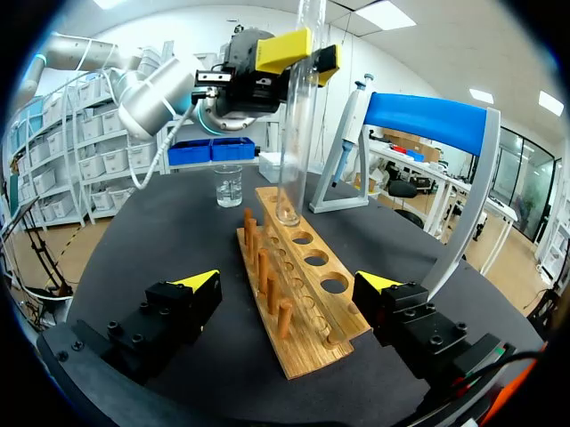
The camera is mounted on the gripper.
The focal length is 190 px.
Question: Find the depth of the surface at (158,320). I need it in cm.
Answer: The depth is 5 centimeters.

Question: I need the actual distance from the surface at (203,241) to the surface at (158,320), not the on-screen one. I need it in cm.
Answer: Looks like 26 centimeters.

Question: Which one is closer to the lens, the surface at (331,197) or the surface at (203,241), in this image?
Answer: That would be the surface at (203,241).

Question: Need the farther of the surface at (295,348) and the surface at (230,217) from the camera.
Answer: The surface at (230,217), by depth.

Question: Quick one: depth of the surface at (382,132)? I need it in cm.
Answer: The surface at (382,132) sits about 292 centimeters away.

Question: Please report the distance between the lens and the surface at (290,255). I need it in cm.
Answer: 16 centimeters from the camera.

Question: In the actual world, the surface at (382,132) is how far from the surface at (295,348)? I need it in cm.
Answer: They're about 359 centimeters apart.

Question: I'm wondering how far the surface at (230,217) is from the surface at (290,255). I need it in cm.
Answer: About 24 centimeters, straight-line.

